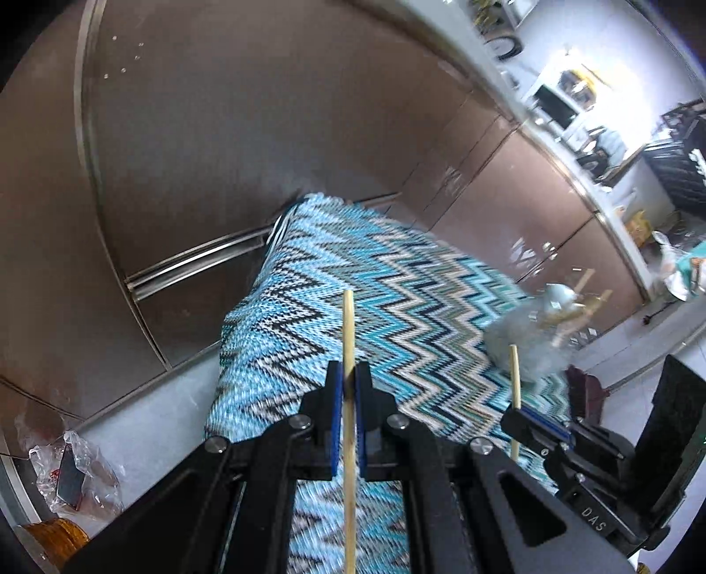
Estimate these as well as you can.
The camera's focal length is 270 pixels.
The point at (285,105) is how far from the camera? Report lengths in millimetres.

208 mm

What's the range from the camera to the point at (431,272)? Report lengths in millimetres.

389 mm

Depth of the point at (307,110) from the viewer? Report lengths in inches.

9.1 in

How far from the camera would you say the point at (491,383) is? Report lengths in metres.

0.325 m

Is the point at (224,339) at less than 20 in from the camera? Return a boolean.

true

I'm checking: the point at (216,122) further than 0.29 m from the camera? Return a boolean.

false

